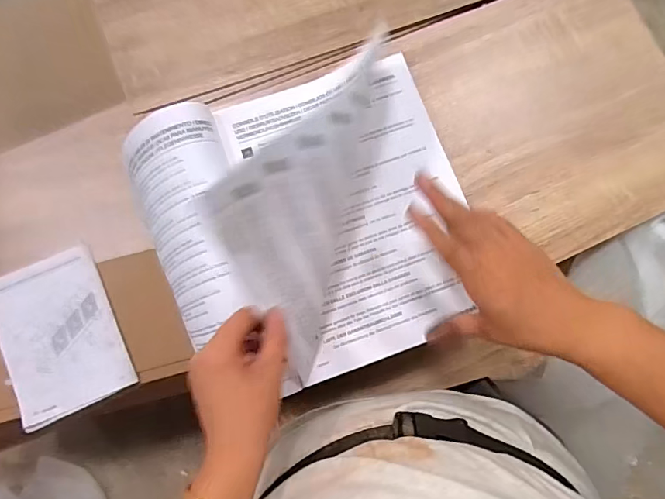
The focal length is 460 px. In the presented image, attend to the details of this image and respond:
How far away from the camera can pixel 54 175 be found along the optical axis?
1077 millimetres

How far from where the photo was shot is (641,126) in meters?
0.467

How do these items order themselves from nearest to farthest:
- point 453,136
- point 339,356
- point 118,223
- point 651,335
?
point 651,335, point 339,356, point 453,136, point 118,223

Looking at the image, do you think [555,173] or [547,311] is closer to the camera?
[547,311]

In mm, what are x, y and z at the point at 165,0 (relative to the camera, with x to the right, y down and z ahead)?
(-175, -262, 486)

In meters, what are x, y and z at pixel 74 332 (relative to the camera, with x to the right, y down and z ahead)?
(-0.468, 0.150, 0.840)

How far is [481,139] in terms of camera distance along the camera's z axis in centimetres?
46.5

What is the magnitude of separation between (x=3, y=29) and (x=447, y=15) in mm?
1345

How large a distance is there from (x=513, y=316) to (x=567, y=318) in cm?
3.4

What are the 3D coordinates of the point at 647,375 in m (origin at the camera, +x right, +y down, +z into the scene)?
(0.199, 0.080, 0.292)

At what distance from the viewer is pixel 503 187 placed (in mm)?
457

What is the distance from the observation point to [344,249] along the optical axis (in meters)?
0.443

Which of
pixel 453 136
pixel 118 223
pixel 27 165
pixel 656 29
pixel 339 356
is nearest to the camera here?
pixel 339 356

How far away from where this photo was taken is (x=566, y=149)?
46.4 cm

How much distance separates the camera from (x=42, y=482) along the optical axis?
1.124 metres

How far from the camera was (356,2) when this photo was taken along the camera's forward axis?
1.636ft

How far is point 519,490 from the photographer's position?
0.265 m

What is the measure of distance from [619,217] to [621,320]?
18.8 centimetres

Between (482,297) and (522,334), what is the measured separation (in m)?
0.037

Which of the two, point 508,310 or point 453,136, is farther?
point 453,136

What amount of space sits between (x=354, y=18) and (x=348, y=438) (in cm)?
41.9

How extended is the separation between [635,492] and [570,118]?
0.987 metres

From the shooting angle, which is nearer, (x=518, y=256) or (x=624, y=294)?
(x=518, y=256)
